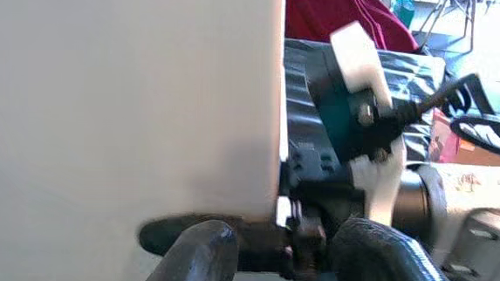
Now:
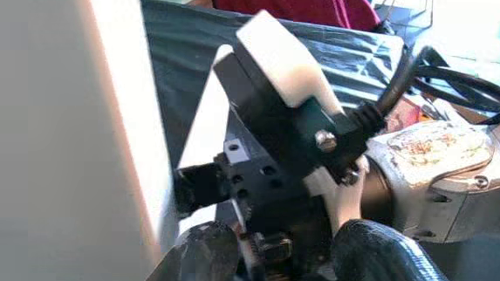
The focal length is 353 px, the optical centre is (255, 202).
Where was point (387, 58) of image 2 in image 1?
[429, 78]
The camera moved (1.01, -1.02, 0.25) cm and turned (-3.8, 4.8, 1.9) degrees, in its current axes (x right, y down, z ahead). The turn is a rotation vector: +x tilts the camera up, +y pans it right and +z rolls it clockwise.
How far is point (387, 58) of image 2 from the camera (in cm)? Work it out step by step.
Match in image 1: (429, 78)
Lens distortion: small
Corrected for the turn = (429, 78) rotated by (3.8, -4.8, -1.9) degrees = (393, 51)
Disparity in y = 51 - 58 = -7 px, too small to triangulate
Depth by eye ≈ 46.1 cm
